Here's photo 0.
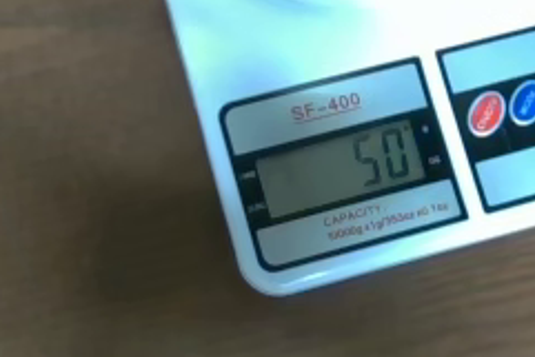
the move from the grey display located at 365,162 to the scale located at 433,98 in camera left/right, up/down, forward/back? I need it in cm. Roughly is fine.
2 right, 2 up and 0 forward
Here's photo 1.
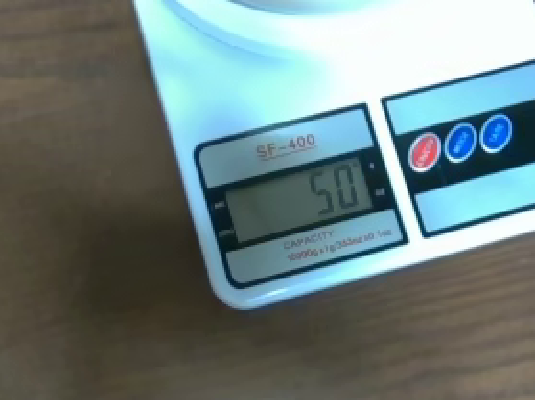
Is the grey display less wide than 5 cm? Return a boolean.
True
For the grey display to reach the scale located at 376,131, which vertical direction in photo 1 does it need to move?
up
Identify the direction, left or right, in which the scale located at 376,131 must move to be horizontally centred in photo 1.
left
